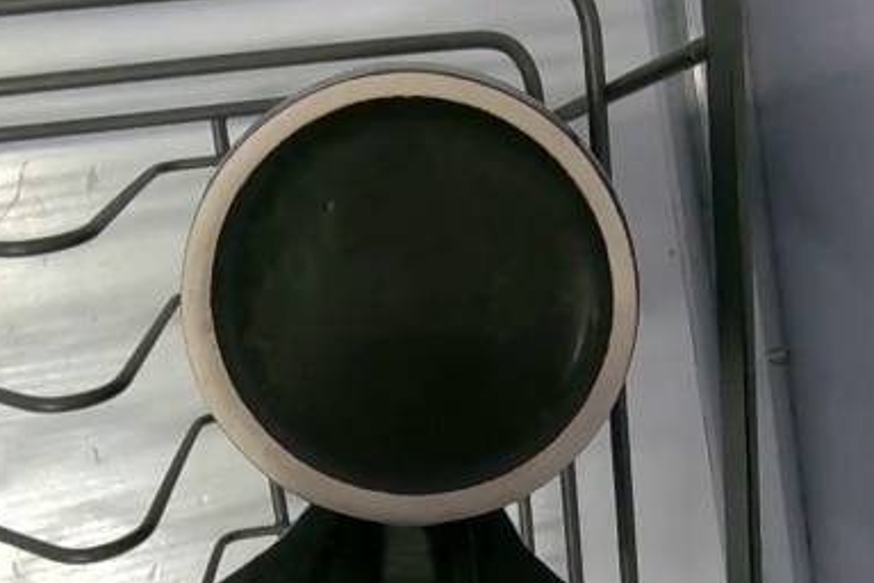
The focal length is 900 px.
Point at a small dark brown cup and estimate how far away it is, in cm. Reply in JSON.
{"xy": [410, 322], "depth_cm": 9.9}
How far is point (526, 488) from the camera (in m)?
0.10
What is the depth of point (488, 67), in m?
0.23
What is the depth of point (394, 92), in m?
0.09
